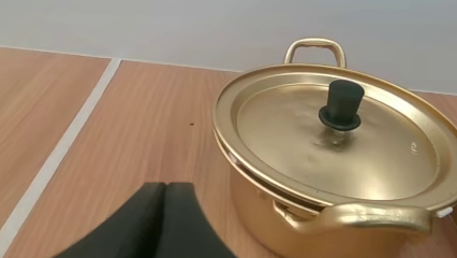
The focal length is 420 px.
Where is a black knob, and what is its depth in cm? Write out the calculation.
Pixel: (341, 104)
Edges: (337, 130), (345, 79)
Apparent size = sqrt((345 - 337)**2 + (130 - 79)**2) = 52 px
Real size ~ 3.4 cm
Depth = focal length * real size / apparent size = 420 * 3.4 / 52 = 27.5 cm
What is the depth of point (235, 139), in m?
0.260
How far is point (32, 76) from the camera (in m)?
0.455
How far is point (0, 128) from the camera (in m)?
0.371
